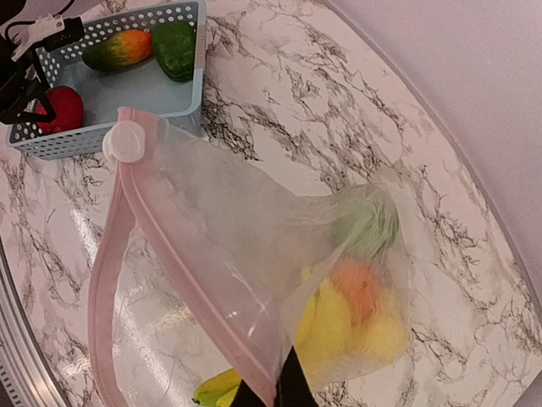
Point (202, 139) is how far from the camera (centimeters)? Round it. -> ~38 centimeters.
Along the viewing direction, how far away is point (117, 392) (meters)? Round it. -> ~0.30 meters.
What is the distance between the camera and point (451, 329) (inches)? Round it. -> ~13 inches.
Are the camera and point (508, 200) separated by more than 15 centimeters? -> Yes.
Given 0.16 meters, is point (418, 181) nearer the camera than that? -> No.
